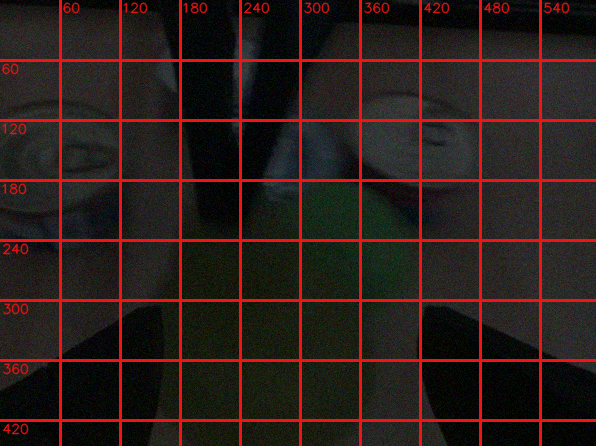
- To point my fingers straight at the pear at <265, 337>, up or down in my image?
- down
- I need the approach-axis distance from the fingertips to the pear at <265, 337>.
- ~25 mm
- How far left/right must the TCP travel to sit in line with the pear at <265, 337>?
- left 3 mm
